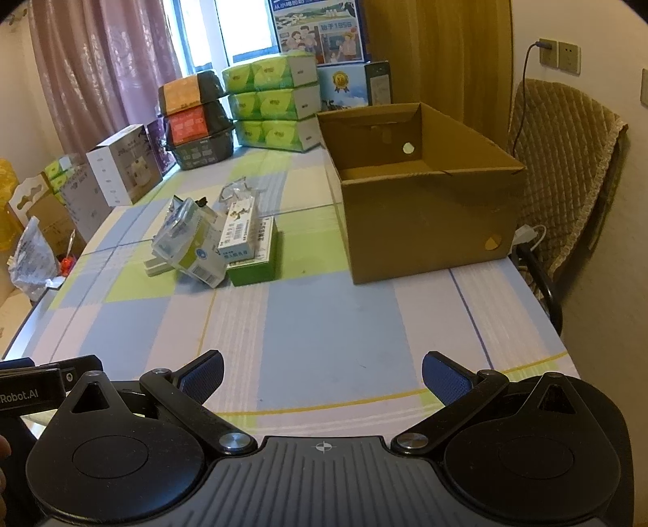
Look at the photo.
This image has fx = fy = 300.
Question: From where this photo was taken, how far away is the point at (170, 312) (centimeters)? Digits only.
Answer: 36.5

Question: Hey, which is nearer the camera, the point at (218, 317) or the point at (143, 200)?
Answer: point at (218, 317)

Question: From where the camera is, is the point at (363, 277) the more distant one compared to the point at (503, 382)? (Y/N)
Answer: Y

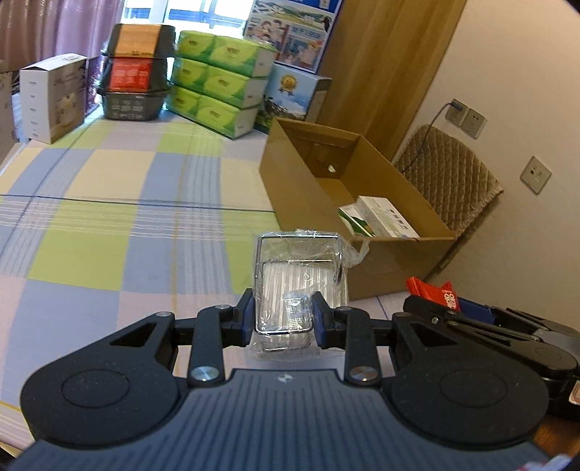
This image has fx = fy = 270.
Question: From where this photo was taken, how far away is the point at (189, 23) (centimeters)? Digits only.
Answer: 151.1

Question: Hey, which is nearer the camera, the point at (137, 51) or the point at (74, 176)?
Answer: point at (74, 176)

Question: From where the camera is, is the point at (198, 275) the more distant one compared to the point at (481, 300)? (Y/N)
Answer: N

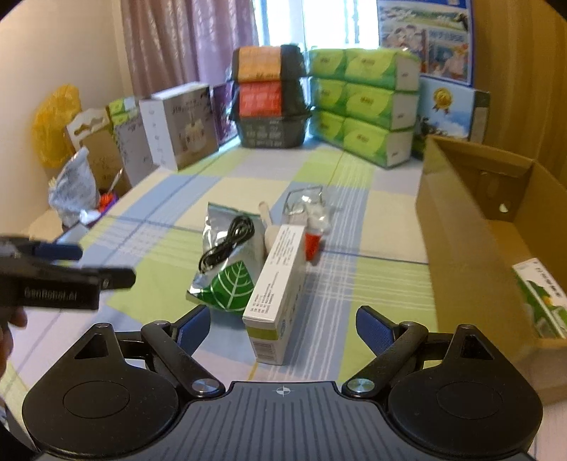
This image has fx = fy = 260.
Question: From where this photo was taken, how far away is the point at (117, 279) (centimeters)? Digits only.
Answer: 16.9

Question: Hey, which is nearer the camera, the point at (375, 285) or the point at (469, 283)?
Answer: point at (469, 283)

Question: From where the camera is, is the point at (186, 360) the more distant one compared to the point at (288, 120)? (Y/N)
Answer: N

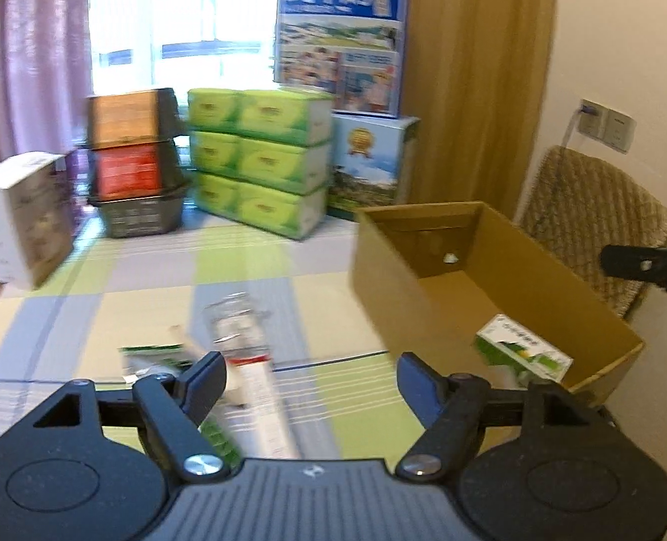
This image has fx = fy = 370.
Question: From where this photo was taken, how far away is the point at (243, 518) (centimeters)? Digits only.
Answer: 4.6

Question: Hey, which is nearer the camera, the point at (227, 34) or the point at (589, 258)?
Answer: point at (589, 258)

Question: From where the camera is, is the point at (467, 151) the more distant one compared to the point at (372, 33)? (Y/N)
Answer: Y

